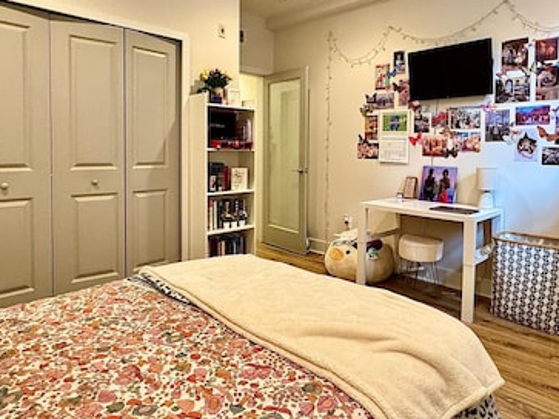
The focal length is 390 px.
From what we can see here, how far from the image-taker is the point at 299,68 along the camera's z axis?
4.37m

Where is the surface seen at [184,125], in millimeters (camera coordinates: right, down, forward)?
(-757, -711, 3256)

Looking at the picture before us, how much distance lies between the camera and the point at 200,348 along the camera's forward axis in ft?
4.36

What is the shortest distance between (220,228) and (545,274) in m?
2.44

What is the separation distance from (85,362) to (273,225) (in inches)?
151

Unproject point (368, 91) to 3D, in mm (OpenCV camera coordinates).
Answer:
(916, -1203, 3757)

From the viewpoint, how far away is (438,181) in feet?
10.8

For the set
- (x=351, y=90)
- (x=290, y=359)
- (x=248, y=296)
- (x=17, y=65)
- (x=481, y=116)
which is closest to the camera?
(x=290, y=359)

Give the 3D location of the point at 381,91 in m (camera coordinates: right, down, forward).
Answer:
(1.01, -1.17, 3.65)

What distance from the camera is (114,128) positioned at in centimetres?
295

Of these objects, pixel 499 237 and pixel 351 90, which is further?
pixel 351 90

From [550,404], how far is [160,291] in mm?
1918

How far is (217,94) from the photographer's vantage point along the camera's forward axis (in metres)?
3.23

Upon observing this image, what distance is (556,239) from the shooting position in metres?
2.68

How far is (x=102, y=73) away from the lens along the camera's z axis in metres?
2.84

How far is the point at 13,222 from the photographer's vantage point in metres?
2.66

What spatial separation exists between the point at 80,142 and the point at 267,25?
279cm

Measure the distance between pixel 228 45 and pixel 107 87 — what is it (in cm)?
112

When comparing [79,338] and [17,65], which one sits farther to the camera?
[17,65]

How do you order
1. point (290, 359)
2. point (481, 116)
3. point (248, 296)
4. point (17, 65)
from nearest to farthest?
point (290, 359), point (248, 296), point (17, 65), point (481, 116)

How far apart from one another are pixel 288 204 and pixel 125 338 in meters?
3.47

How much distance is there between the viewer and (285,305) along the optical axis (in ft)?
5.04

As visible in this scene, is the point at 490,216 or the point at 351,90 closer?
the point at 490,216
